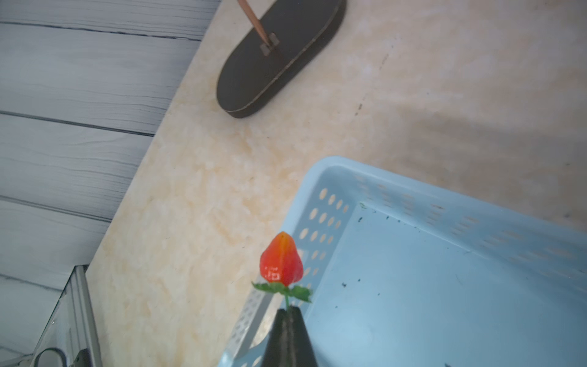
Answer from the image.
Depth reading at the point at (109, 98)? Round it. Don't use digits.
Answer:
Forty-one centimetres.
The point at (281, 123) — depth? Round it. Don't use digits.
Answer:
Twenty-six centimetres.
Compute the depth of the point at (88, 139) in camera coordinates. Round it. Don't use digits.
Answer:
Forty-two centimetres.
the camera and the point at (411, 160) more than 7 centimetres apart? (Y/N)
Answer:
Y.
